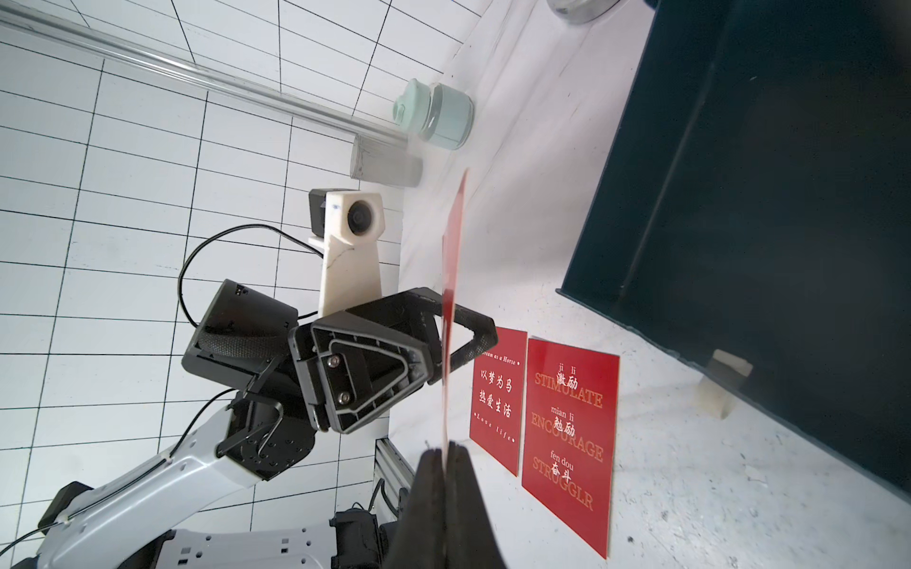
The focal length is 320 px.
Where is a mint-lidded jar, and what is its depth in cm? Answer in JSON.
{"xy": [432, 111], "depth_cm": 47.3}
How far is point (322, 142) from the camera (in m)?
0.804
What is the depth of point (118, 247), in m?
0.607
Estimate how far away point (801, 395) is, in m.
0.156
